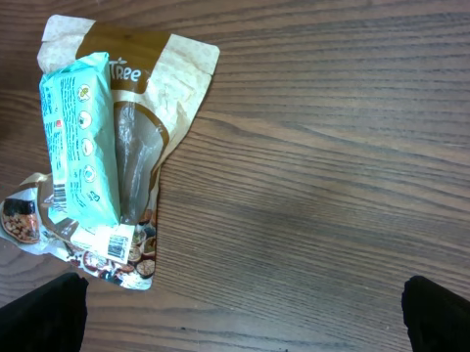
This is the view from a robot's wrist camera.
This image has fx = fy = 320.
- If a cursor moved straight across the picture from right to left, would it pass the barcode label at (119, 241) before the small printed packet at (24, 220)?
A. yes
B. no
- A
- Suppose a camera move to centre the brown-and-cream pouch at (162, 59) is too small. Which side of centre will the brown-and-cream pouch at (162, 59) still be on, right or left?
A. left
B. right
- A
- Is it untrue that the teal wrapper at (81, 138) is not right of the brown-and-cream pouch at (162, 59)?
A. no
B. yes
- A
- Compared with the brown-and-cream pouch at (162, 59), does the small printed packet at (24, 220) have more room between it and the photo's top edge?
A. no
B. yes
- B
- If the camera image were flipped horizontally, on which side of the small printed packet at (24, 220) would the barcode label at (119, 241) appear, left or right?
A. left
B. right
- A
